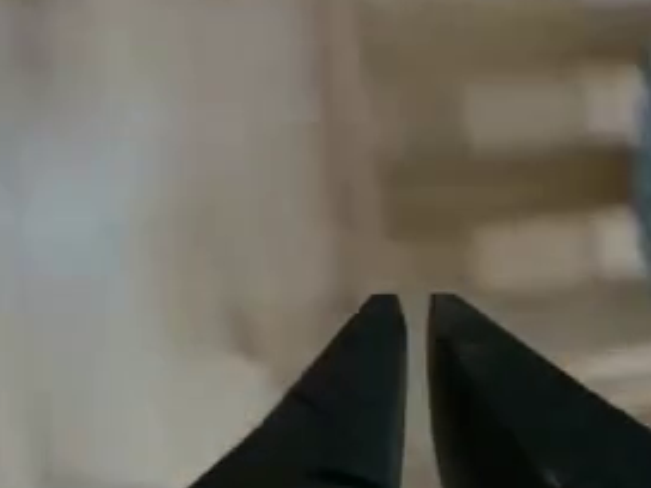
<question>Now determine: pixel (39, 214) or pixel (630, 434), which is farther from the camera?
A: pixel (39, 214) B: pixel (630, 434)</question>
<answer>A</answer>
<question>How much distance separates the camera from pixel (223, 216)?
A: 30.5 cm B: 59.4 cm</question>
<answer>A</answer>
<question>Find the depth of pixel (290, 192).
A: 30.8 cm B: 21.5 cm C: 44.1 cm</question>
<answer>A</answer>
<question>depth of pixel (434, 104)
A: 14.3 cm B: 9.6 cm</question>
<answer>A</answer>
<question>What's the distance from my viewpoint to pixel (324, 273)?
A: 31.3 cm B: 19.5 cm</question>
<answer>A</answer>
<question>What distance separates pixel (94, 355) from the camera?
A: 30.2 cm B: 61.2 cm</question>
<answer>A</answer>
